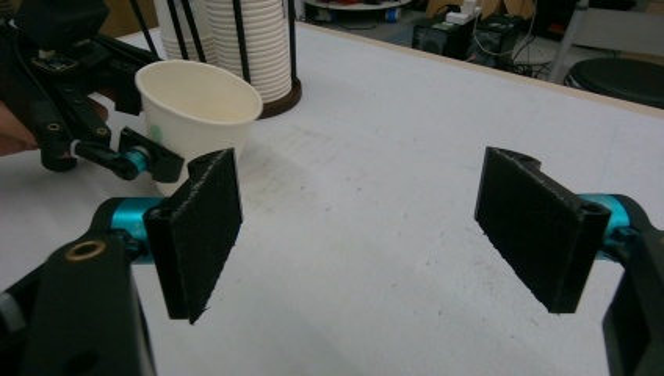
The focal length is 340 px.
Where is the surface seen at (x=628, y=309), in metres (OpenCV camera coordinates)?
(0.057, 0.023, 0.065)

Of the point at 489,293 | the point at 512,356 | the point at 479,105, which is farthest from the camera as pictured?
the point at 479,105

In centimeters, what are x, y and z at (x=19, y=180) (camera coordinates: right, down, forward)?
(-26.0, -0.6, 28.2)

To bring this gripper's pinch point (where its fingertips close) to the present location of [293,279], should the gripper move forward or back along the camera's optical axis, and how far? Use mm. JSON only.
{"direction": "forward", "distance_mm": 93}

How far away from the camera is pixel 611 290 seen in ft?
0.644

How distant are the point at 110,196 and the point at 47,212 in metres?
0.043

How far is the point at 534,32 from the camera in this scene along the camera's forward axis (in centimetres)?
237.7

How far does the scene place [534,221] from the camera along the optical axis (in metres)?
0.084

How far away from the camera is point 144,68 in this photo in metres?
0.223

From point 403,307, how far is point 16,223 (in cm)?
27.8

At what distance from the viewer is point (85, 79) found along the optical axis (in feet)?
0.758

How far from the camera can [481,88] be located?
15.58 inches

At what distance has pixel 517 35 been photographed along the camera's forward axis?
1655mm

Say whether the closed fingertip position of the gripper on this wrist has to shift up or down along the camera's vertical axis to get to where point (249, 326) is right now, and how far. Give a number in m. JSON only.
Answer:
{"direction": "down", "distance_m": 0.069}

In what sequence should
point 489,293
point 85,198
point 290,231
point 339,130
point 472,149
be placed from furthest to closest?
point 339,130
point 472,149
point 85,198
point 290,231
point 489,293

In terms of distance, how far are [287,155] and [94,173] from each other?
0.540ft

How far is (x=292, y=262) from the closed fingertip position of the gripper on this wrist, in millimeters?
116

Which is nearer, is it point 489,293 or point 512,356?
point 512,356

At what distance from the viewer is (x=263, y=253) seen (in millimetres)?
222

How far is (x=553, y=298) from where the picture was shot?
0.254 feet

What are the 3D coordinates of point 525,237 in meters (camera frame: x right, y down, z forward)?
(0.050, 0.013, 0.088)

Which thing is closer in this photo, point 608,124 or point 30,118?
point 30,118

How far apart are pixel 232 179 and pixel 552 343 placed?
180mm

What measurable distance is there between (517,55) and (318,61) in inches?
66.90

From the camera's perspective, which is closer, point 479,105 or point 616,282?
point 616,282

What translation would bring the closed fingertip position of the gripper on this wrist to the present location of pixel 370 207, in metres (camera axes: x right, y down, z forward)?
(0.020, 0.008, 0.139)

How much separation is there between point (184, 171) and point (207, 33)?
0.711 feet
